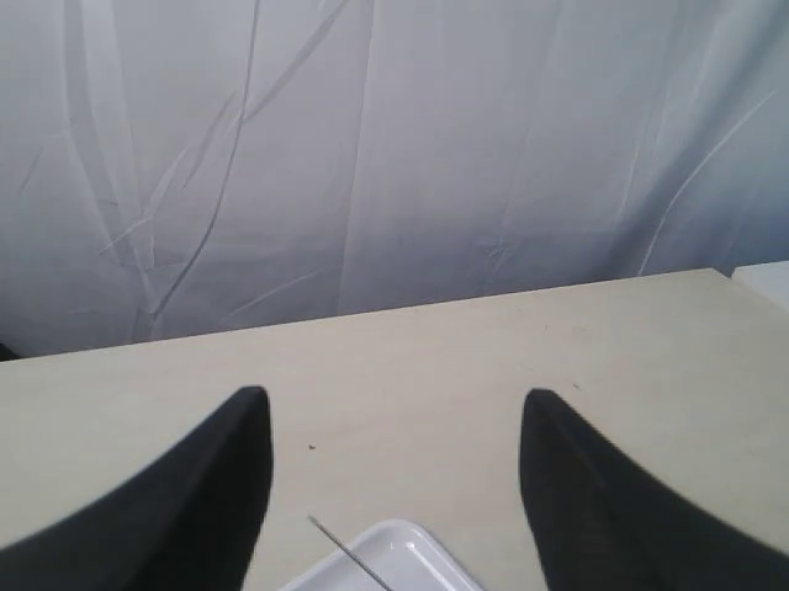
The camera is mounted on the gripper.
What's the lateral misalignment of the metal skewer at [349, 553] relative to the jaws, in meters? Left 0.034m.
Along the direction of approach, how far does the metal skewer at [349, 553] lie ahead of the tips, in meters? 0.246m.
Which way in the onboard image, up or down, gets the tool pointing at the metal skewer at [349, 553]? Down.
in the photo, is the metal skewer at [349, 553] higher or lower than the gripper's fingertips Lower.
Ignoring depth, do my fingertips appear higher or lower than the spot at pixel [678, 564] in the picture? Higher.
